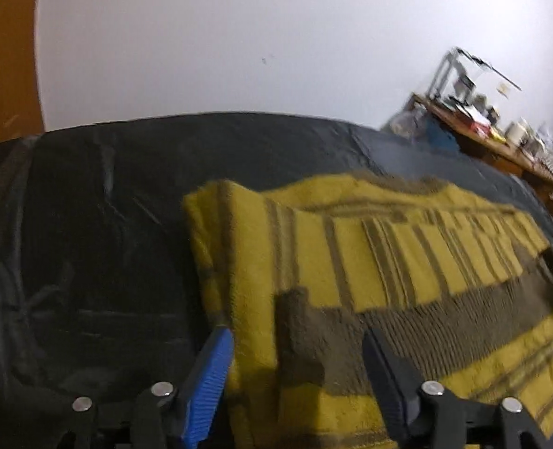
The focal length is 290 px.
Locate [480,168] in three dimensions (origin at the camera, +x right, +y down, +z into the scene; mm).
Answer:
(513, -159, 599)

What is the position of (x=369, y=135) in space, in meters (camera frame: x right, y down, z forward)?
(0.172, -0.171, 0.511)

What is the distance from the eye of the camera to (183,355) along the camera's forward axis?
0.574 ft

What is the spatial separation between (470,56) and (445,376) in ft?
6.594

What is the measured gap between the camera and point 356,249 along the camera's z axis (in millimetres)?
247

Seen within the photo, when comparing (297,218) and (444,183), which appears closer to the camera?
(297,218)

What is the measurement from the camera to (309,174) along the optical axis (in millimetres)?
369

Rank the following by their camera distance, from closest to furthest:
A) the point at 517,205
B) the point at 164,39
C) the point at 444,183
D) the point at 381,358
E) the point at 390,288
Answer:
1. the point at 381,358
2. the point at 390,288
3. the point at 444,183
4. the point at 517,205
5. the point at 164,39

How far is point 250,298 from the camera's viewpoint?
0.180m

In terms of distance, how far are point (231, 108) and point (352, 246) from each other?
1.448m

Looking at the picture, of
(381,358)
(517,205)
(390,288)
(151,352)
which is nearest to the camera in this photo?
(381,358)

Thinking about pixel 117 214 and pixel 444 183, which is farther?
pixel 444 183

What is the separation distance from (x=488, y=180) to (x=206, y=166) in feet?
2.098

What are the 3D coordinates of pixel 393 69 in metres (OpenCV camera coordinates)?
(0.663, -0.940, 1.444)

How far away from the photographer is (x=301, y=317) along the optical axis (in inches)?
6.91

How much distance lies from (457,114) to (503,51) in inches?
30.12

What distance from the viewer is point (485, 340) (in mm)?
201

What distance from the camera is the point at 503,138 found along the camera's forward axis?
1543mm

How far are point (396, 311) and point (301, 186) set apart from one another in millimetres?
166

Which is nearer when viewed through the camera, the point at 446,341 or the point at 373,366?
the point at 373,366

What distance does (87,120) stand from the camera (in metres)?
1.317

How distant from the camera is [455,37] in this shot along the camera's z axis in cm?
126.9

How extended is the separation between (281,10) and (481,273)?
1.454 meters
